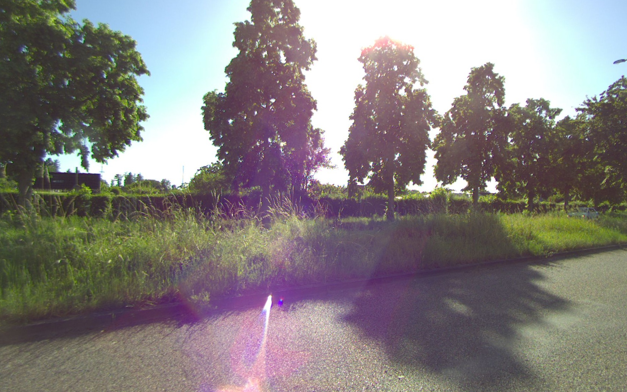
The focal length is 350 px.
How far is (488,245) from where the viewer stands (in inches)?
336

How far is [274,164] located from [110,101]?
9.19m

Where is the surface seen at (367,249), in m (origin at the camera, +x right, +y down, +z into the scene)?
(1.11, 1.06, 7.10)

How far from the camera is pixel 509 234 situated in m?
9.72

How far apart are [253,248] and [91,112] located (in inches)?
660

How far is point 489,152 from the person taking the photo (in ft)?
119

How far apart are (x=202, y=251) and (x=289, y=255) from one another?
1501 millimetres

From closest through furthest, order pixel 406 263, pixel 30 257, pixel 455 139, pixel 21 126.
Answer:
1. pixel 30 257
2. pixel 406 263
3. pixel 21 126
4. pixel 455 139

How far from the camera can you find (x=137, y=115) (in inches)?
747

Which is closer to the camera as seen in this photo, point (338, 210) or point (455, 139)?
point (338, 210)

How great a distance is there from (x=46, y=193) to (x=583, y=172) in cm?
6121

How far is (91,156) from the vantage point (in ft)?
60.9

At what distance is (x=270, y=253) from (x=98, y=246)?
103 inches

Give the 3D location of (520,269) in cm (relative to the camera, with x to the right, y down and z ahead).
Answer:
(452, 155, 763)

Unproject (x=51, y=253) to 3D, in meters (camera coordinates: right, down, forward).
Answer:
(-3.65, 0.77, 4.78)

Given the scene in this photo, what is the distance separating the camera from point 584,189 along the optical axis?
5610cm

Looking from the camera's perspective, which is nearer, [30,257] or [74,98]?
[30,257]

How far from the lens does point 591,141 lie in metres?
20.6

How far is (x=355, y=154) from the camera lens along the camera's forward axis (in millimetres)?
25981

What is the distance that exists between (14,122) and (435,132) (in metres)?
36.1

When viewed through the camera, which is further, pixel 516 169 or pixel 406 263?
pixel 516 169

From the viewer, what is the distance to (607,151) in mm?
19156

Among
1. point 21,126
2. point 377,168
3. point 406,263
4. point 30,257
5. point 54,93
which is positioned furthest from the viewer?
point 377,168
